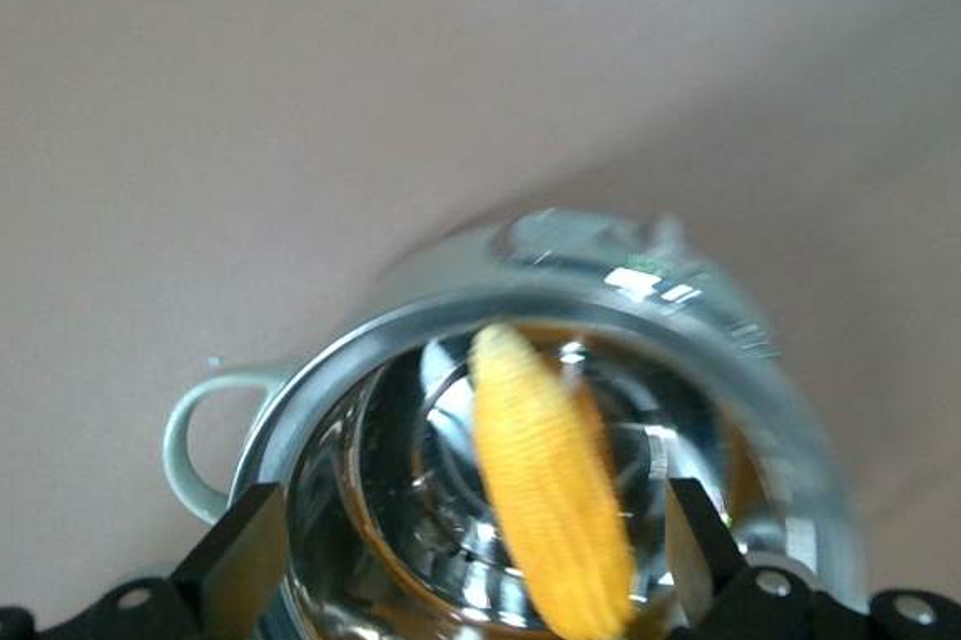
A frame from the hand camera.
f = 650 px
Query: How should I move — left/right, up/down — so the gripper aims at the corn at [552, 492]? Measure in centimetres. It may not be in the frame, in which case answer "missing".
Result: That's 2 cm right and 5 cm down.
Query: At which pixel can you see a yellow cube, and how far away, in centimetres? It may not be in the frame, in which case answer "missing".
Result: missing
